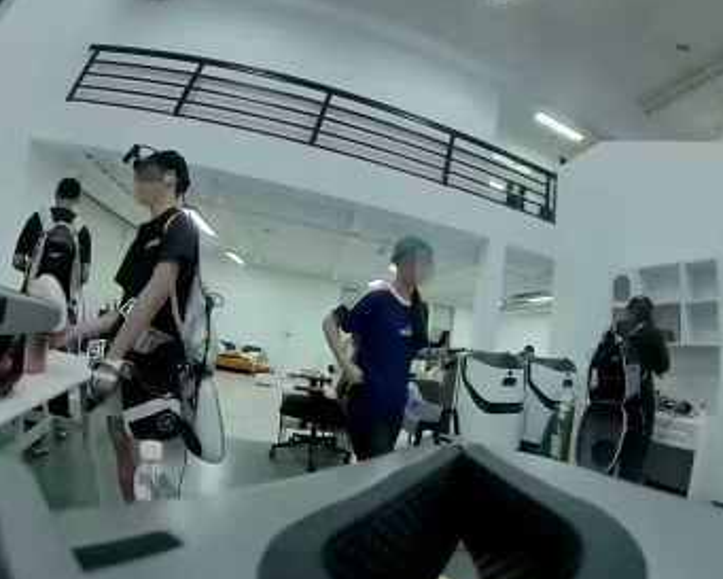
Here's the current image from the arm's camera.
What is the distance between point (181, 338) and point (550, 39), measured point to point? Measure in centimeters. Number only.
=> 507
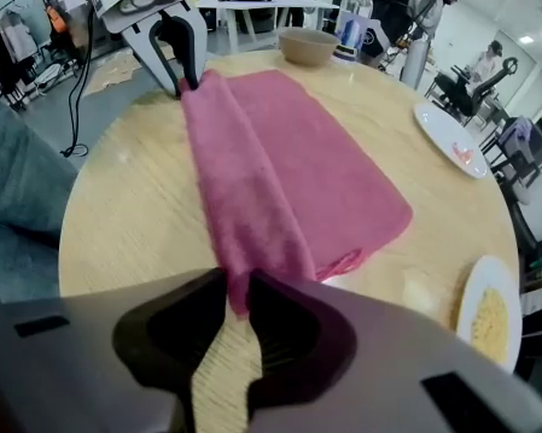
What is the distance between point (269, 206) and point (105, 215), measured point to point? Measure in centimeters. Number only.
=> 14
